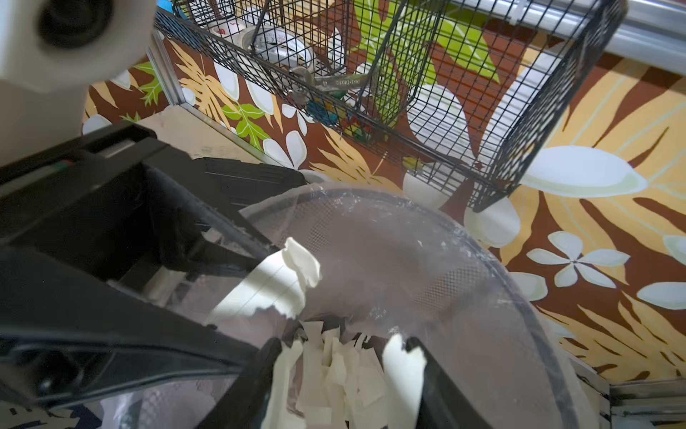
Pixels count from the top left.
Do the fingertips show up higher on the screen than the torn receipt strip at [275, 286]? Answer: No.
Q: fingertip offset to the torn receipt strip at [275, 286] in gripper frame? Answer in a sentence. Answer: The TCP reaches the torn receipt strip at [275, 286] after a tool-frame translation of 0.033m left, 0.005m up and 0.028m forward.
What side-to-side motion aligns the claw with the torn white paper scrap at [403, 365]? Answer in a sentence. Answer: In the left-right direction, the torn white paper scrap at [403, 365] is displaced from the claw by 0.021m right.
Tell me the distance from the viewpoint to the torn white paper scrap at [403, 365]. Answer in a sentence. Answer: The depth of the torn white paper scrap at [403, 365] is 0.081m.
